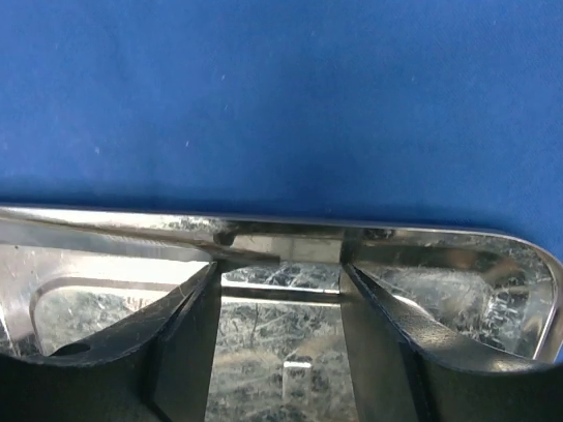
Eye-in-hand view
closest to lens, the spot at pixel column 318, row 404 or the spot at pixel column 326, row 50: the spot at pixel column 326, row 50
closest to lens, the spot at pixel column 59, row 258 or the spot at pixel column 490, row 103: the spot at pixel column 490, row 103
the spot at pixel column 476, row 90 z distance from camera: 120 mm
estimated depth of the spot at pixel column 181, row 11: 118 mm
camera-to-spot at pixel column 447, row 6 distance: 112 mm
